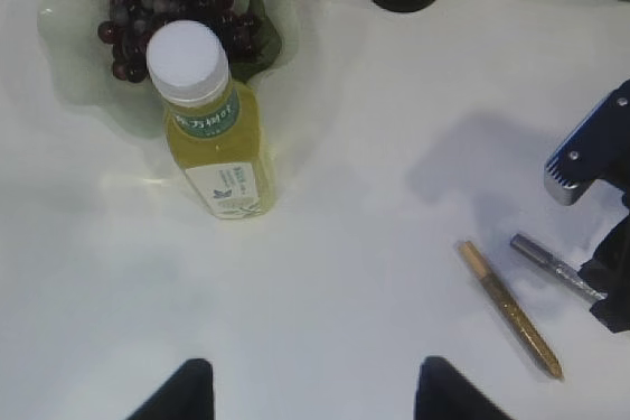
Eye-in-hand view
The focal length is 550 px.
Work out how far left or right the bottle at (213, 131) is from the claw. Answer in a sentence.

For the fingers to line up with the bottle at (213, 131), the hand should shift 5.8 centimetres to the left.

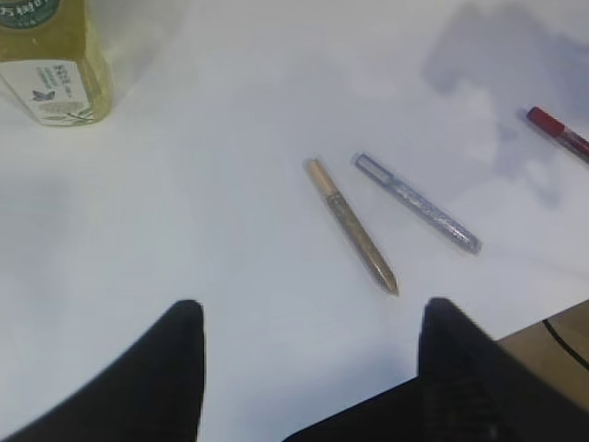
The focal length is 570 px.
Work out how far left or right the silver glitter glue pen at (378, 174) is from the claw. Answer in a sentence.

For the fingers to line up with the silver glitter glue pen at (378, 174), the hand should shift 5.9 centimetres to the right.

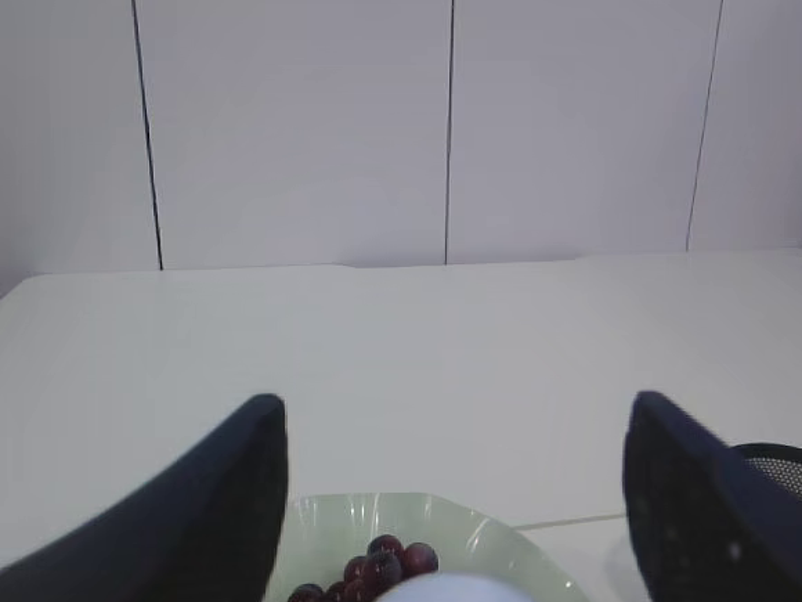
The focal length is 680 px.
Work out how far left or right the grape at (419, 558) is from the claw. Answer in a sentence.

For the fingers to line up with the grape at (419, 558), the hand should shift 1.4 centimetres to the left.

